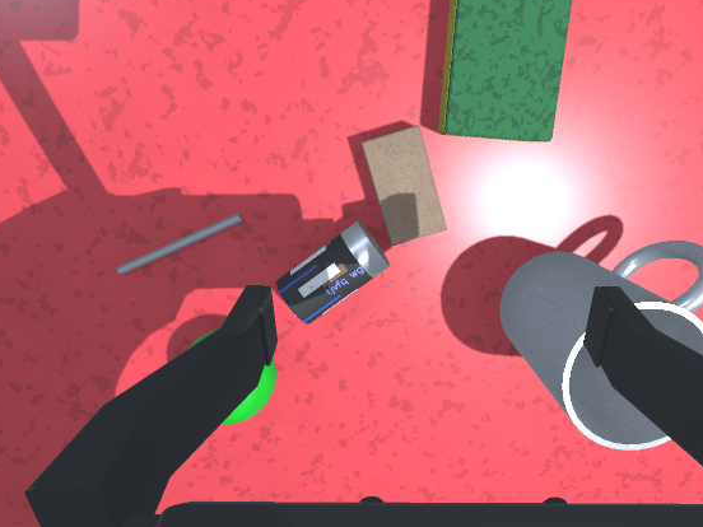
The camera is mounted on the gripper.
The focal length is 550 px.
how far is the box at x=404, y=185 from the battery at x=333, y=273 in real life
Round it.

6 cm

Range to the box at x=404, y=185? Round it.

32 cm

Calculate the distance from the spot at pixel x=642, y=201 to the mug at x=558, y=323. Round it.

13 cm

